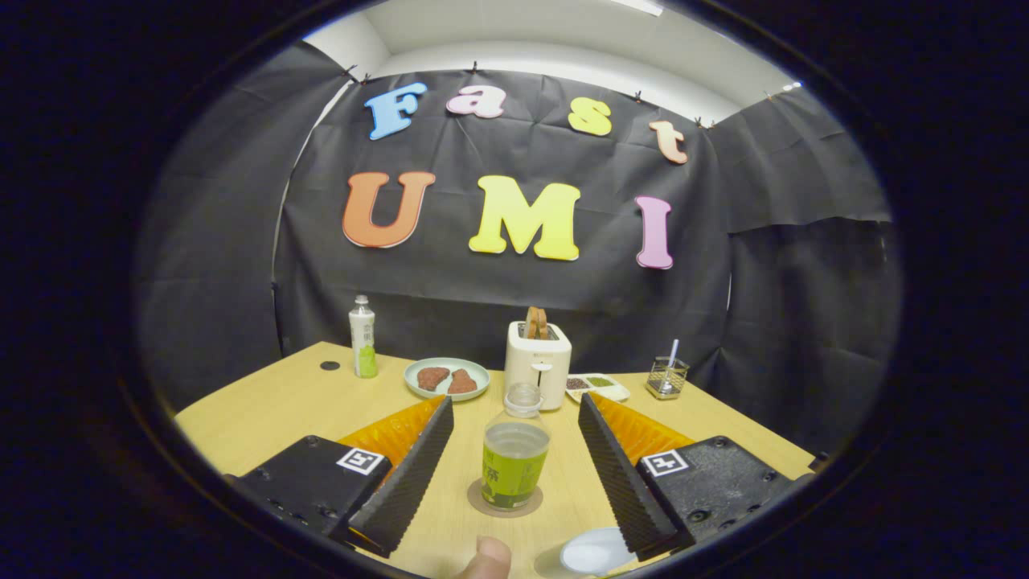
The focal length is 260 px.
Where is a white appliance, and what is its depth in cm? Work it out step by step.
Location: (537, 360)
Endpoints: (505, 363), (568, 368)
Size in pixels = sqrt((568 - 505)^2 + (368 - 363)^2) = 63 px
Real size ≈ 11.8 cm
Depth = focal length * real size / size in pixels = 260 * 11.8 / 63 = 48.7 cm
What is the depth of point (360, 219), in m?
0.679
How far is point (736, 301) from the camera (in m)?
0.792
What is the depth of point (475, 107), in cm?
71.7
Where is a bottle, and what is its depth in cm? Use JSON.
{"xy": [516, 443], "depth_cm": 17.3}
